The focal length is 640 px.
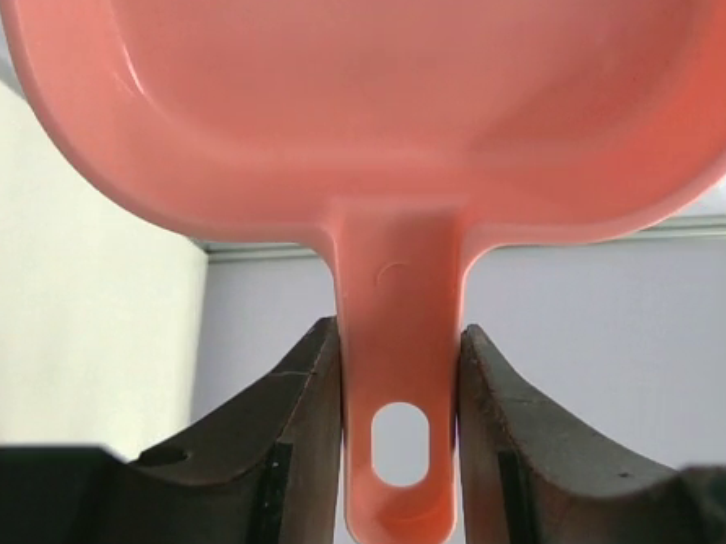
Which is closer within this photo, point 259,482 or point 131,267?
point 259,482

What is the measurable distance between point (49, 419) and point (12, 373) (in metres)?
0.081

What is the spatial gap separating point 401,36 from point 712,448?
1.001 meters

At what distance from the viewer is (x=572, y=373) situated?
1.007 m

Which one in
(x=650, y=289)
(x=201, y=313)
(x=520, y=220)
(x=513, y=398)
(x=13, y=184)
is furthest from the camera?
(x=201, y=313)

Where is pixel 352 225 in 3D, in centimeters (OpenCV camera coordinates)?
(-0.2, -0.9, 12.5)

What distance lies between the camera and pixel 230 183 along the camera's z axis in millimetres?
132

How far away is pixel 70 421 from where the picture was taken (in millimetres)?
764

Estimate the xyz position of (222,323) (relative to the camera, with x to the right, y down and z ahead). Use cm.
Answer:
(-25.5, 9.2, 117.1)

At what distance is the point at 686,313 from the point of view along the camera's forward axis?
1008 mm

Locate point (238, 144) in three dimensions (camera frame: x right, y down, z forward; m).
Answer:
(-0.027, -0.028, 0.138)

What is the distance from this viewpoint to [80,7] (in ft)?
0.408

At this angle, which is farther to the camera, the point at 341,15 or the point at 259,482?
the point at 341,15

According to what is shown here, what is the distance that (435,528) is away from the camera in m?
0.143

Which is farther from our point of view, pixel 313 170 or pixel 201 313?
pixel 201 313

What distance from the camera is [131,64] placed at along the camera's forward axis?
0.440ft

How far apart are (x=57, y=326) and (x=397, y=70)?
2.355 feet

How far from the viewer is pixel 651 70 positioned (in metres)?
0.126

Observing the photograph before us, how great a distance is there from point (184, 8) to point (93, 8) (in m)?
0.017

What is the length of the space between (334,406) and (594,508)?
78 millimetres

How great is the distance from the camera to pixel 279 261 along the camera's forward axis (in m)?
1.197

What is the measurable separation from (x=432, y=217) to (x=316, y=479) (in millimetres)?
53

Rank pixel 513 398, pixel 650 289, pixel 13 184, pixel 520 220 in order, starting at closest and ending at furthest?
1. pixel 513 398
2. pixel 520 220
3. pixel 13 184
4. pixel 650 289
